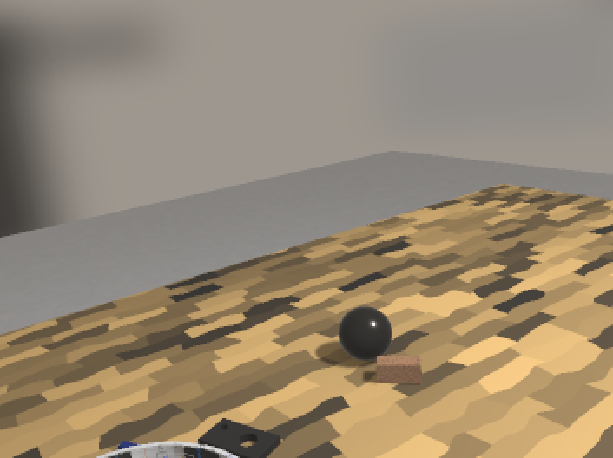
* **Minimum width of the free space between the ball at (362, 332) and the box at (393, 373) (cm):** 1.0 cm
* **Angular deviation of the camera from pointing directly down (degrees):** 74 deg
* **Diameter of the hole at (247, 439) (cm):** 2.1 cm
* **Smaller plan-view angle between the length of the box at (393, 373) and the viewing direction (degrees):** 80 deg
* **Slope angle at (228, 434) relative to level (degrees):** 2 deg
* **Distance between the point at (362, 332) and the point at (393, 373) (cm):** 6.0 cm
